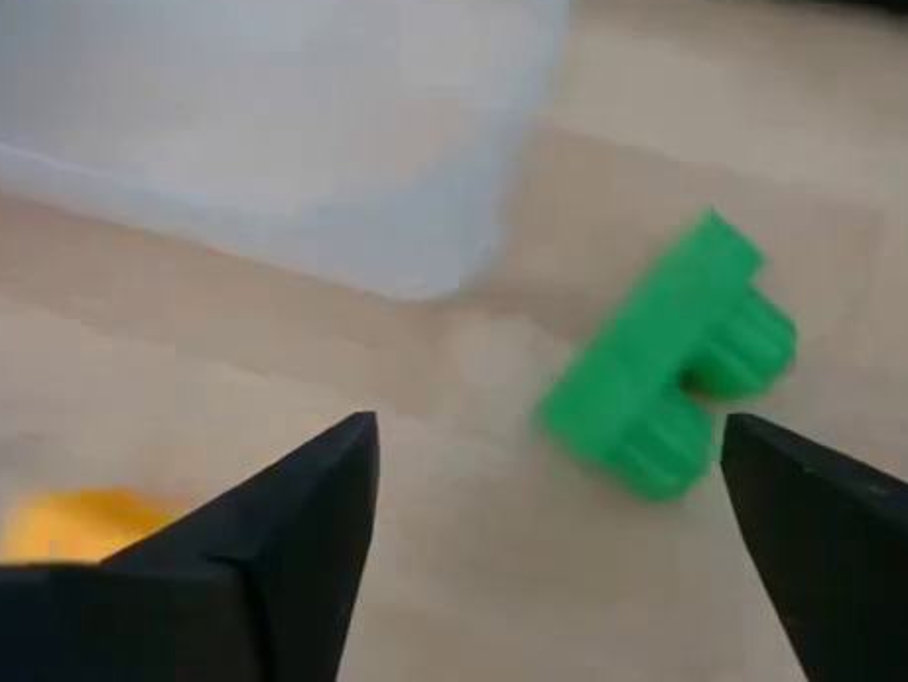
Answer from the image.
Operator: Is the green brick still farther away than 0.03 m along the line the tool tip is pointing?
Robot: Yep.
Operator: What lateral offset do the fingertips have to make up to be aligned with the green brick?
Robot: Estimate: 0.035 m right.
